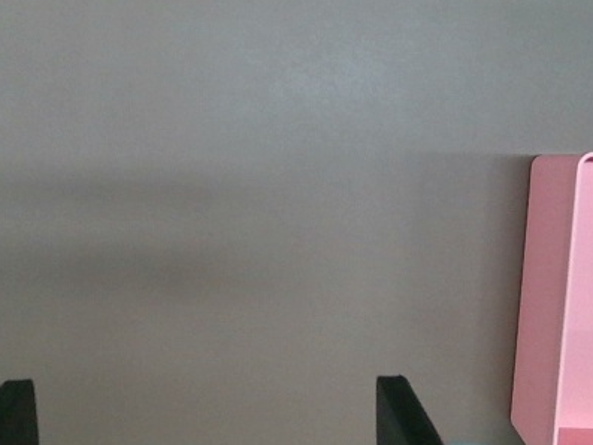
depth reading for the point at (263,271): 61.8 centimeters.
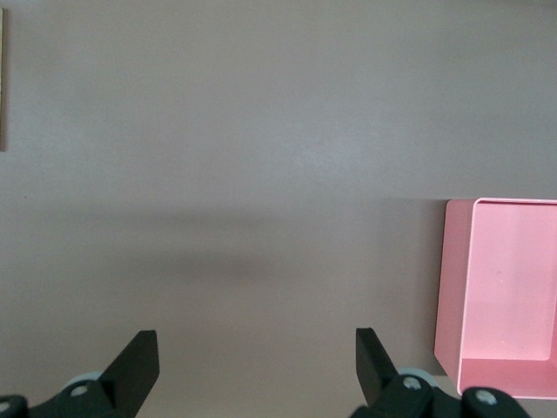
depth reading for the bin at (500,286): 62.1 centimeters.
